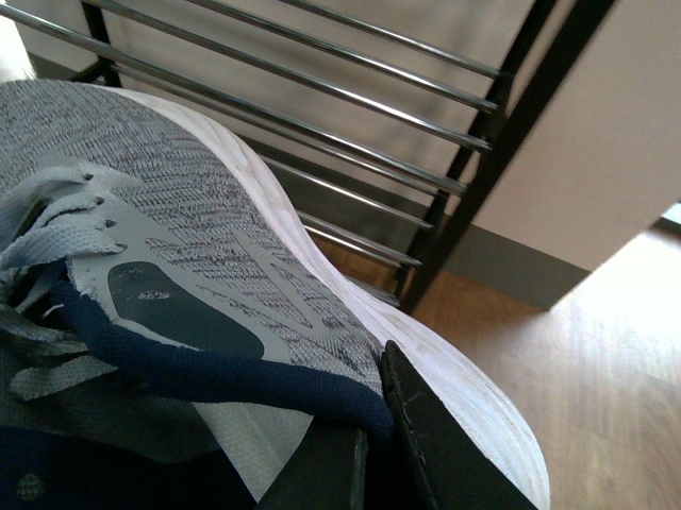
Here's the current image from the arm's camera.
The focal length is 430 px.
<question>What's the distance from my viewpoint to point (327, 358)? Reply in plain English.</question>
<answer>Point (327, 358) has a depth from the camera of 7.9 cm.</answer>
<question>What's the distance from my viewpoint to the floor at (596, 352)? Reply in plain English.</question>
<answer>The floor at (596, 352) has a depth from the camera of 72.3 cm.</answer>
<question>What's the distance from my viewpoint to point (177, 298)? Reply in plain English.</question>
<answer>Point (177, 298) has a depth from the camera of 8.6 cm.</answer>
<question>What's the distance from my viewpoint to point (607, 378)? Reply in plain English.</question>
<answer>Point (607, 378) has a depth from the camera of 69.3 cm.</answer>
<question>What's the distance from my viewpoint to point (266, 296)? Reply in plain English.</question>
<answer>Point (266, 296) has a depth from the camera of 9.7 cm.</answer>
<question>What's the distance from my viewpoint to point (155, 157)? Reply in plain English.</question>
<answer>Point (155, 157) has a depth from the camera of 14.1 cm.</answer>
<question>How far off is the floor at (596, 352) from point (266, 296)? Reply in plain English.</question>
<answer>distance from point (266, 296) to the floor at (596, 352) is roughly 78.9 cm</answer>
<question>Between point (193, 259) and point (327, 358), how far is it? Reply in plain English.</question>
<answer>The 3D distance between point (327, 358) and point (193, 259) comes to 4.9 cm.</answer>
